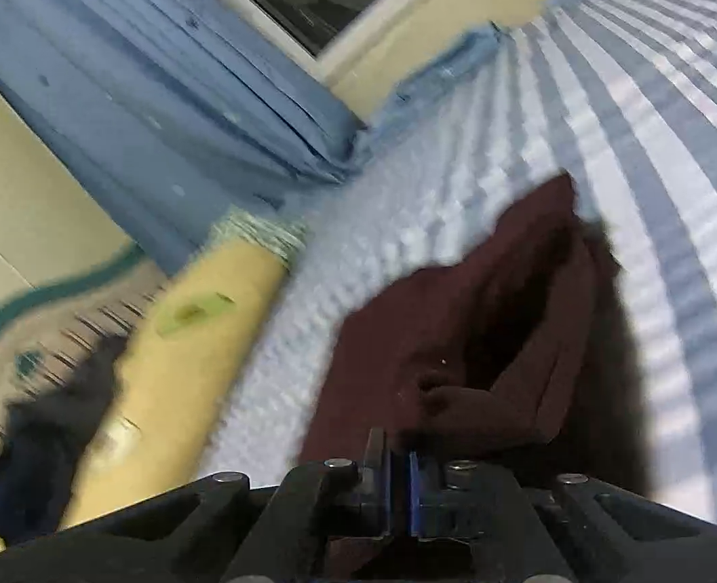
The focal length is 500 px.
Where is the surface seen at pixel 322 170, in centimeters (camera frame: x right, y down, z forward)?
(-10.1, -33.2, 136.1)

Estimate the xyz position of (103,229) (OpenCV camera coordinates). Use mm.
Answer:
(-925, -231, 1664)

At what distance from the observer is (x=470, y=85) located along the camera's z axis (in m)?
1.055

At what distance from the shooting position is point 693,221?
272mm

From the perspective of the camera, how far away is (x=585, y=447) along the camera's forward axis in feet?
0.709

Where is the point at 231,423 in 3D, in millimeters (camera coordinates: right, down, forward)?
(-188, 190, 710)

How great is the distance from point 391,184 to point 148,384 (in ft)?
1.852

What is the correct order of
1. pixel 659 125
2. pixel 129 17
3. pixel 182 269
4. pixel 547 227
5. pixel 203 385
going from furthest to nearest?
pixel 182 269 → pixel 129 17 → pixel 203 385 → pixel 659 125 → pixel 547 227

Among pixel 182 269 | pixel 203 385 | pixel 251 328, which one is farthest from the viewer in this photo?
pixel 182 269

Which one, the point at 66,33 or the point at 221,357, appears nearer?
the point at 221,357

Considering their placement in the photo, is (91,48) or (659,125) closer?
(659,125)

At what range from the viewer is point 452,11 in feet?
3.928

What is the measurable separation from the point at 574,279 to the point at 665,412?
0.098 meters

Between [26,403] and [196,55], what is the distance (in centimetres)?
96.1

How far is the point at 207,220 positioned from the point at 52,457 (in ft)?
3.648

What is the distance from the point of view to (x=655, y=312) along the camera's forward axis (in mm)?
254

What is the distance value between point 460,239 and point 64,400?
2.529ft

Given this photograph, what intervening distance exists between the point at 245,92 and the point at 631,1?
96.3 centimetres

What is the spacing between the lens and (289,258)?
1.080 metres

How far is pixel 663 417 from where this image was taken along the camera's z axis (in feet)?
0.676

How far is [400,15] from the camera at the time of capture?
1236mm

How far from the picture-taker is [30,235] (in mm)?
1440

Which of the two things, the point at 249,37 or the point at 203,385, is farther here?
the point at 249,37
